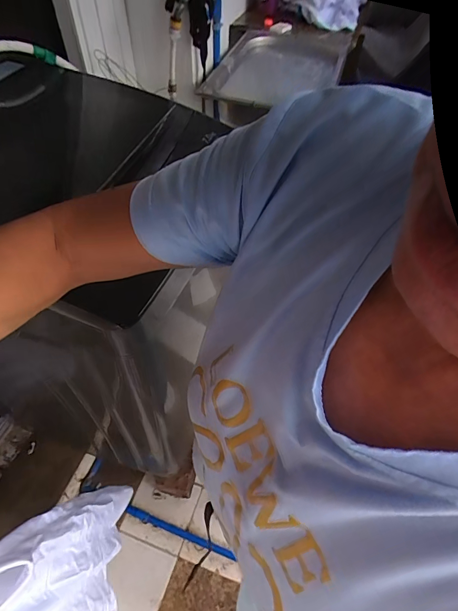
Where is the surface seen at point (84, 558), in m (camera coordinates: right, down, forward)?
(-0.224, 0.391, 0.562)

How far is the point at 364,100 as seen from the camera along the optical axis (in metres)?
0.199

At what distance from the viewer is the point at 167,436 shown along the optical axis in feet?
3.819

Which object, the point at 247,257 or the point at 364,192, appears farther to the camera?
the point at 247,257

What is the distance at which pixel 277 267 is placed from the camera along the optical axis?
224 millimetres

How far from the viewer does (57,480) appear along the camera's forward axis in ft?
3.847

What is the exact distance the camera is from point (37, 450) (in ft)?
3.810

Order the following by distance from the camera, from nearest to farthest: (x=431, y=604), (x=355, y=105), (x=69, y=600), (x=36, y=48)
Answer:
(x=431, y=604)
(x=355, y=105)
(x=69, y=600)
(x=36, y=48)

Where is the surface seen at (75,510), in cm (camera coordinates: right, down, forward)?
(-23.1, 30.8, 54.5)

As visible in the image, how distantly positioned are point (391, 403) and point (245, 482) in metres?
0.123

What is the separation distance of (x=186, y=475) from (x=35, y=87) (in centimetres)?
108.0

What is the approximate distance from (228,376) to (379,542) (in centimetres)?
12.5

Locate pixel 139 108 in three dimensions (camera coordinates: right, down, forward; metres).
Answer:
(-0.194, -0.427, 0.786)

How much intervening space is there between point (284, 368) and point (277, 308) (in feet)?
0.117

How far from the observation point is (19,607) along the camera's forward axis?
0.418m

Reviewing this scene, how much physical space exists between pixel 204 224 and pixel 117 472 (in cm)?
120.7

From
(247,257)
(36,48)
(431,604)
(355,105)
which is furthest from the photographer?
(36,48)

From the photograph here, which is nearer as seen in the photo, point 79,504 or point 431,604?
point 431,604

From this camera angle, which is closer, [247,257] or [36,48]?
[247,257]

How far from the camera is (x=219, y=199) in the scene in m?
0.237

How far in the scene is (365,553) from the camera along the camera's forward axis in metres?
0.174

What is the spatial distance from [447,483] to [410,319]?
0.069m

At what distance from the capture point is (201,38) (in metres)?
1.152
